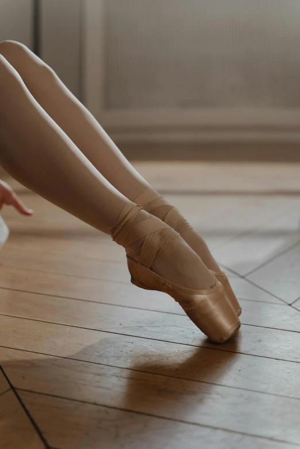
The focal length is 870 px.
Can you estimate how long the satin pointe shoe at (146, 278) is? 0.27 metres
